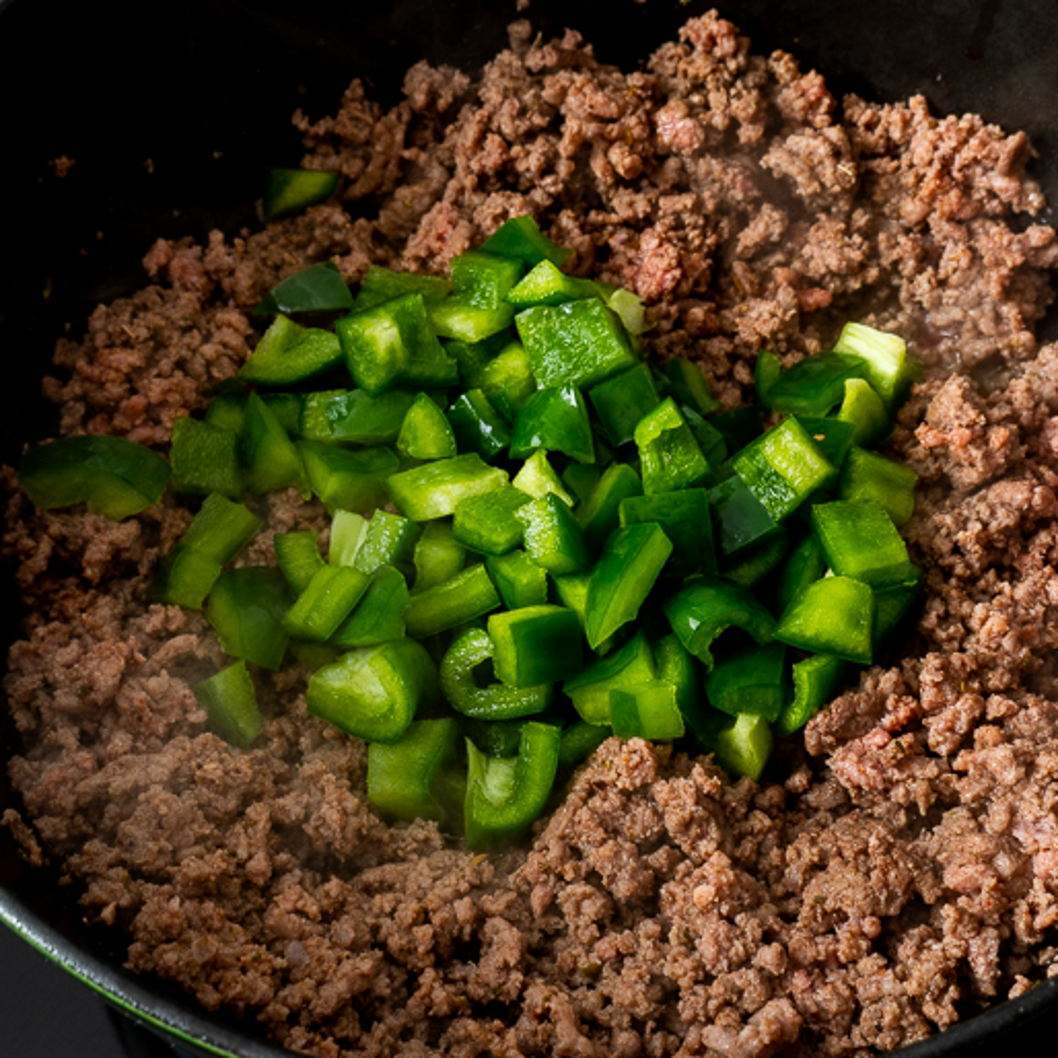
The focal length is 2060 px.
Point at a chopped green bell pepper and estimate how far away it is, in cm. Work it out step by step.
Location: (509, 789)
Opposite edges: (472, 851), (550, 725)
Size in the image = sqrt((550 - 472)^2 + (851 - 725)^2) = 148 px
True size: about 2.7 cm
Distance from the camera = focal length * true size / size in the image = 2060 * 2.7 / 148 = 37.6 cm
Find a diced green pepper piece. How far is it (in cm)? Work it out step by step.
Location: (93, 476)
Opposite edges: (17, 472), (165, 478)
Size in the image = sqrt((165 - 17)^2 + (478 - 472)^2) = 148 px
True size: about 2.9 cm
Distance from the camera = focal length * true size / size in the image = 2060 * 2.9 / 148 = 40.4 cm
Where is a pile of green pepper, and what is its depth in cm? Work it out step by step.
Location: (525, 532)
Opposite edges: (25, 488), (908, 556)
Size in the image = sqrt((908 - 25)^2 + (556 - 488)^2) = 886 px
True size: about 17.1 cm
Distance from the camera = focal length * true size / size in the image = 2060 * 17.1 / 886 = 39.8 cm
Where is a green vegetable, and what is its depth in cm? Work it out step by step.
Location: (373, 690)
Opposite edges: (309, 707), (435, 672)
Size in the image = sqrt((435 - 309)^2 + (707 - 672)^2) = 131 px
True size: about 2.4 cm
Distance from the camera = focal length * true size / size in the image = 2060 * 2.4 / 131 = 37.7 cm
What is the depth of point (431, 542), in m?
0.403
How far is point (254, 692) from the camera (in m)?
0.388
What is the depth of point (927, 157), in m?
0.434
